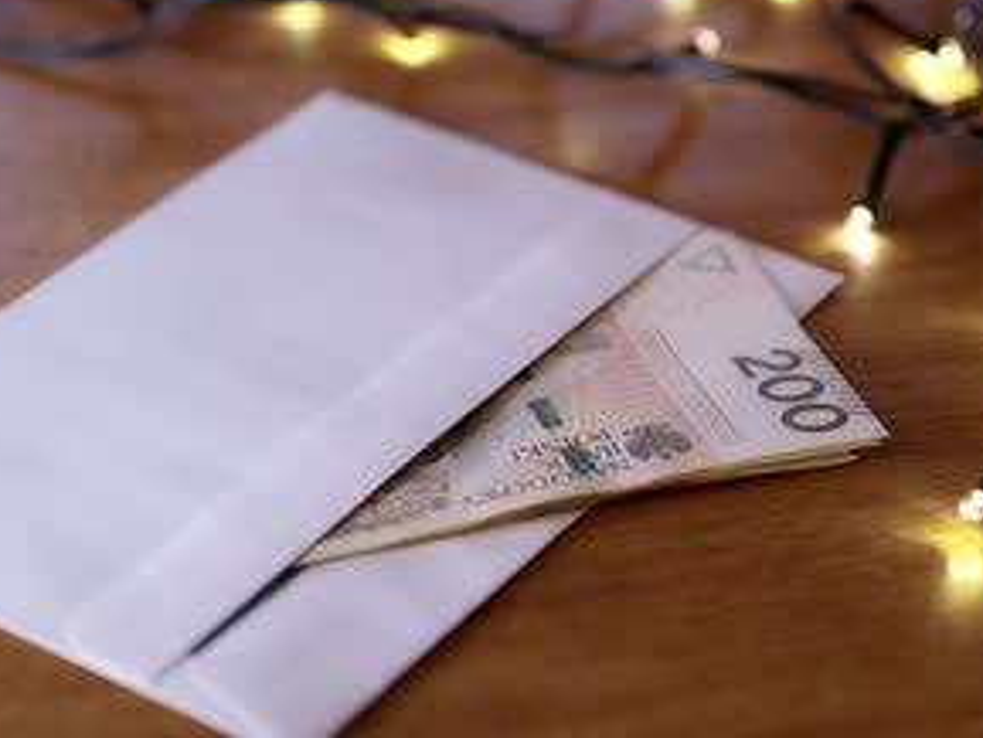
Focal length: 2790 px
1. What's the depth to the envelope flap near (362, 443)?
57.0 cm
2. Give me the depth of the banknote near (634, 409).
58.4 cm
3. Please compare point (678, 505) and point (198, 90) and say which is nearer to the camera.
point (678, 505)
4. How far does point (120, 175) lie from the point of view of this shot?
64.8 cm
